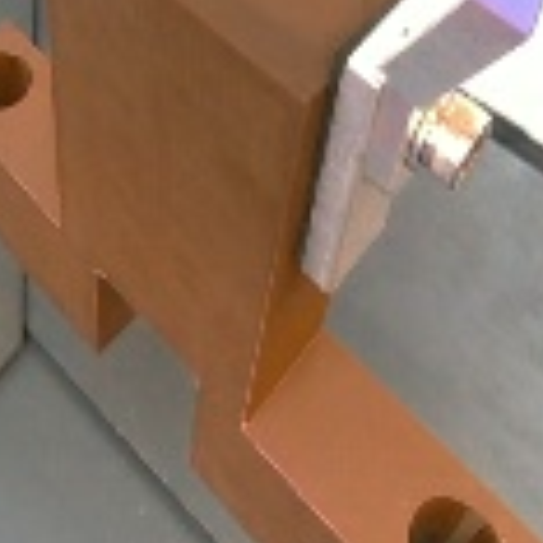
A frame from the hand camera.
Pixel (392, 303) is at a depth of 13.9 inches.
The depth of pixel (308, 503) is 6.3 inches.
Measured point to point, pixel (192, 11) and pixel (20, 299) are 13.1 inches apart.
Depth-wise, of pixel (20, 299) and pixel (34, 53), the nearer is pixel (34, 53).
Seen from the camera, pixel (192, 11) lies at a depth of 4.7 inches.
